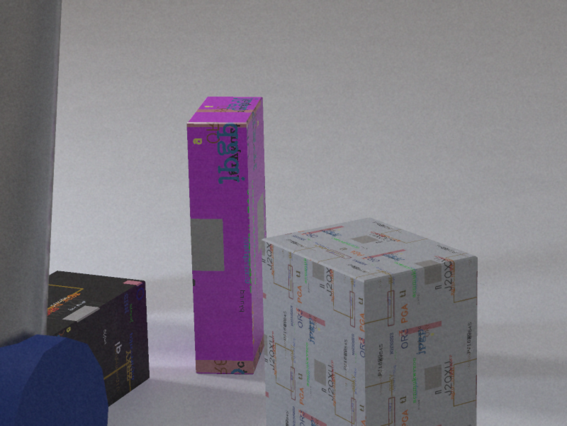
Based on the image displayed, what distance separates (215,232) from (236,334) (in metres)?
0.070

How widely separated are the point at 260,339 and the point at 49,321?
18.2 centimetres

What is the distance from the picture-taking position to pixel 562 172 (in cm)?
170.7

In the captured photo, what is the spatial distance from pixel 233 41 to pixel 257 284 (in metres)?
1.251

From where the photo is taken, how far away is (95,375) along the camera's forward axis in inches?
30.46

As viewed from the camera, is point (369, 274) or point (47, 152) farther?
point (369, 274)

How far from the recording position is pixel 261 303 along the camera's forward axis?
1.234 meters

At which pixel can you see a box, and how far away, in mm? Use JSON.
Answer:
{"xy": [227, 232], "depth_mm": 1176}

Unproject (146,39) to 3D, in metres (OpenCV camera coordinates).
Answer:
(-0.186, -0.235, 2.465)

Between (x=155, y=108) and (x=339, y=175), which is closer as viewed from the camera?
(x=339, y=175)

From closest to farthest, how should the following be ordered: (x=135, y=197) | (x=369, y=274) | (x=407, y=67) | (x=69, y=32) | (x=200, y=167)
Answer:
1. (x=369, y=274)
2. (x=200, y=167)
3. (x=135, y=197)
4. (x=407, y=67)
5. (x=69, y=32)

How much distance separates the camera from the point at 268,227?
1545mm

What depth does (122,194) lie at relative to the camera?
5.461 feet

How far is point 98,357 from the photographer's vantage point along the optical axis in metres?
1.130

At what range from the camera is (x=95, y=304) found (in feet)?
3.718

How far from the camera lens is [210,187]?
1169 millimetres

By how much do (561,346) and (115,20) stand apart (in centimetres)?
149.2

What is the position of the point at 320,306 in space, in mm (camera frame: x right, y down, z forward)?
(17, 44, 861)
